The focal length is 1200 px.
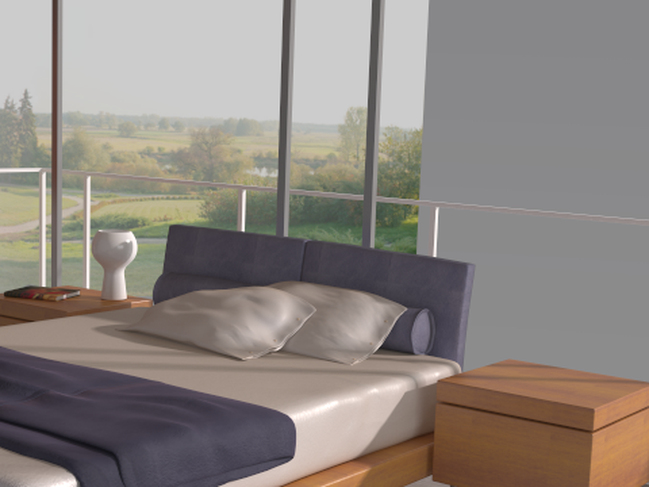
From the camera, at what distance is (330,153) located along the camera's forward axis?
25.5 meters

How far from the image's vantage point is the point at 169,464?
11.1 ft

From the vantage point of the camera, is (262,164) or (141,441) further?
(262,164)

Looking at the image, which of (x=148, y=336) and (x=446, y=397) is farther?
(x=148, y=336)

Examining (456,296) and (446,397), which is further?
(456,296)

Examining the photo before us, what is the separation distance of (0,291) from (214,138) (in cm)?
530

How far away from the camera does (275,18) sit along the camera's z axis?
24.9 meters

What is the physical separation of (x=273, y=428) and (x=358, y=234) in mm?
22117

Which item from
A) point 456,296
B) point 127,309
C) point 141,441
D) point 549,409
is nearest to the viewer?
point 141,441

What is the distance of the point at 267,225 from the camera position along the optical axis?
2533 centimetres

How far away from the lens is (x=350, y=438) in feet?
13.6

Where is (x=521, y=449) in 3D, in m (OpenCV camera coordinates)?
(0.70, 0.73, 4.20)

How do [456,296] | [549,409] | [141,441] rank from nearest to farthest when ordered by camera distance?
[141,441]
[549,409]
[456,296]

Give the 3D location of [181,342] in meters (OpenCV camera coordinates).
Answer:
(-0.58, 0.41, 4.89)

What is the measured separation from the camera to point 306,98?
25222 mm

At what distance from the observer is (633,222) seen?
223 inches

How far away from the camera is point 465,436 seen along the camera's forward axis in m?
4.34

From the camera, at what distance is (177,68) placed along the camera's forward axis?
24.5 metres

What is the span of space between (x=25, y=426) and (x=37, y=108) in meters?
21.3

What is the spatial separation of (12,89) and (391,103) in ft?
25.4

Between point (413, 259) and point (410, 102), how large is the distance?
21.0 meters

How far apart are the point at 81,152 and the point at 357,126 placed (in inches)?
226

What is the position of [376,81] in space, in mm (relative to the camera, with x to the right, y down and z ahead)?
(243, -751, 5625)
